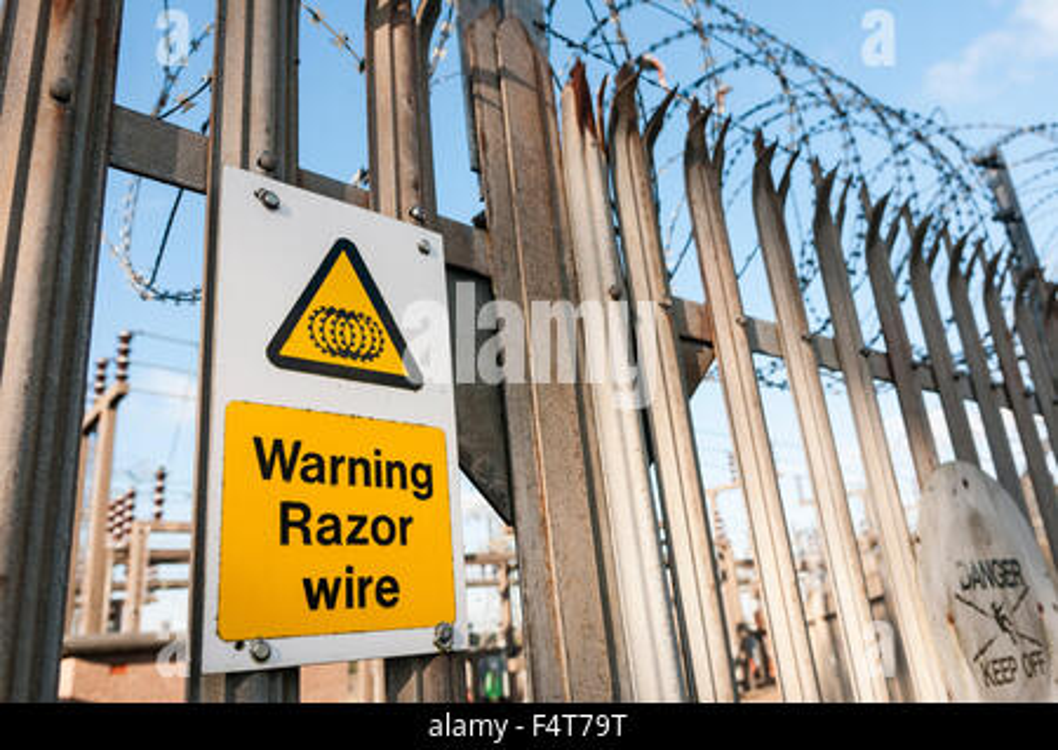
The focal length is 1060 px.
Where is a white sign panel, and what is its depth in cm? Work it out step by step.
Position in the image: (330, 438)
Edges: (320, 198), (339, 659)
Span in pixels = √((339 - 320)² + (659 - 198)²) = 461 px
Real span ≈ 38.0 cm
Distance = focal length · real span / span in pixels = 1060 · 38.0 / 461 = 87.4 cm
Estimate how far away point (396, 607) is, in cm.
85.9
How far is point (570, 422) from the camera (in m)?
1.073
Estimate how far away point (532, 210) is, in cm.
115.1
